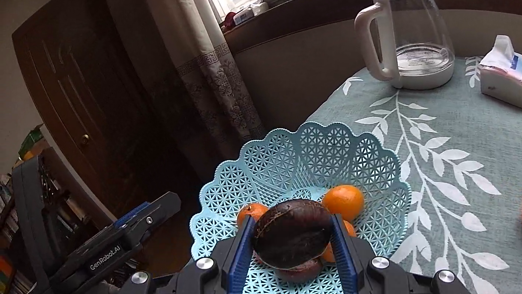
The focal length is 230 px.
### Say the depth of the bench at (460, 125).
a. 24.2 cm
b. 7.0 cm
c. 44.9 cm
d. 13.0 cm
a

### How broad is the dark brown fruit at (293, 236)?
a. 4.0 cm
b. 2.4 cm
a

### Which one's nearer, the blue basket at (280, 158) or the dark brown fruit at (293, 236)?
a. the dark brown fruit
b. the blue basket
a

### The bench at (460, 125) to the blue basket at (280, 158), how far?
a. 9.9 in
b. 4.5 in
a

